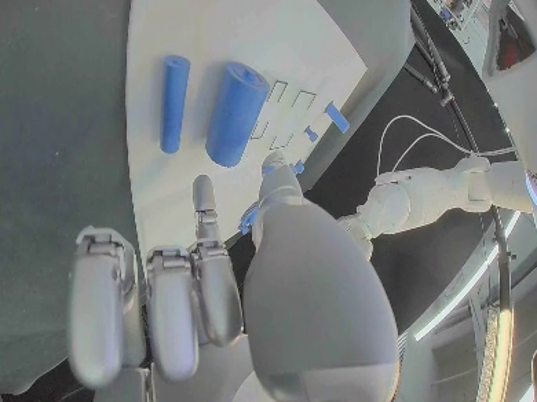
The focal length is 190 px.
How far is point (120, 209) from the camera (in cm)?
13.8
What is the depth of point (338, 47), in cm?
16.2
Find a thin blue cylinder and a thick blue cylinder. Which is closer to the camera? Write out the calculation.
Thin blue cylinder: at (175, 103), depth ≈ 9.0 cm
Thick blue cylinder: at (236, 113), depth ≈ 11.2 cm
Depths: 9.0 < 11.2
Answer: thin blue cylinder
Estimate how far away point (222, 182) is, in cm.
22.4
